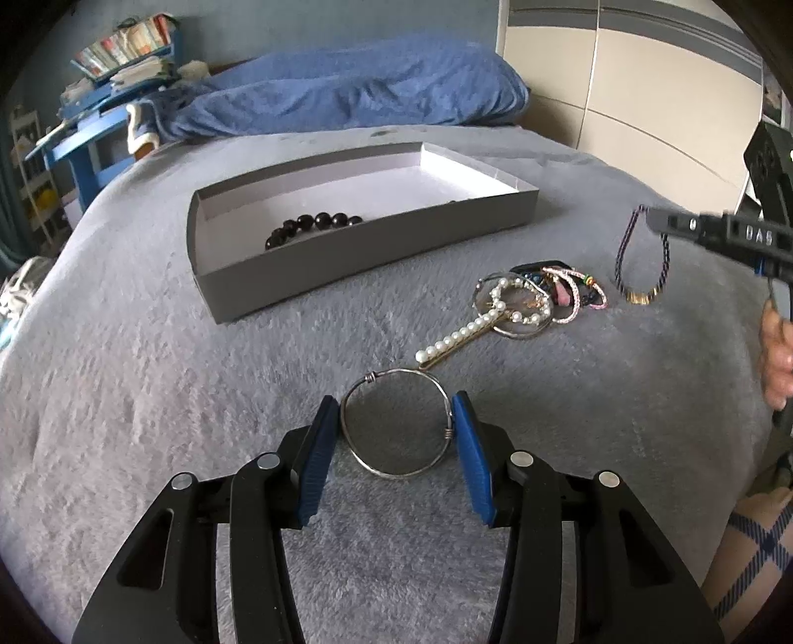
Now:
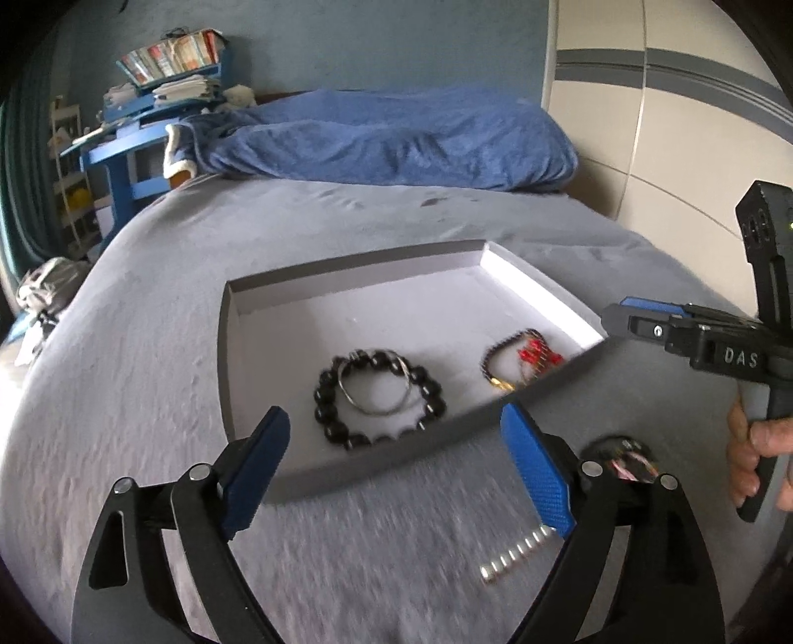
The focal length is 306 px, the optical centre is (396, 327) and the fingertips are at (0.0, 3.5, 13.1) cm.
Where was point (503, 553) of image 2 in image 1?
[436, 340]
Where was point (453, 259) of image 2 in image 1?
[395, 159]
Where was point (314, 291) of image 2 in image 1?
[270, 192]
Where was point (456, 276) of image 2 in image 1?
[397, 172]
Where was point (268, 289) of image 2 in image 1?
[231, 194]
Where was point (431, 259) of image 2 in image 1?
[374, 159]
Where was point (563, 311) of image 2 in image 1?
[492, 184]
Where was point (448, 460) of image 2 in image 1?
[381, 275]
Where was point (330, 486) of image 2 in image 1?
[275, 302]
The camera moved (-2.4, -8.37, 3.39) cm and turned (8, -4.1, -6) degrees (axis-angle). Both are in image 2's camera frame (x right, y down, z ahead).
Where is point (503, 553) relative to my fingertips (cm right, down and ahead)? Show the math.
In image 1: (436, 340)
Lens distortion: too large to triangulate
Depth ≈ 11.7 cm
Right of the camera ≈ 5.4 cm
Down from the camera ≈ 11.5 cm
From the fingertips = (right, down, depth) − fingertips = (5.4, 11.5, 11.7) − (0.0, 3.5, 13.1) = (5.4, 8.0, -1.4) cm
Between the fingers? no
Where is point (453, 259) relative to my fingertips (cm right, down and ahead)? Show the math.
In image 1: (395, 159)
Lens distortion: too large to triangulate
Depth ≈ 33.9 cm
Right of the camera ≈ 6.5 cm
Down from the camera ≈ -7.8 cm
From the fingertips = (right, down, depth) − fingertips = (6.5, -7.8, 33.9) − (0.0, 3.5, 13.1) = (6.5, -11.3, 20.8) cm
Between the fingers? no
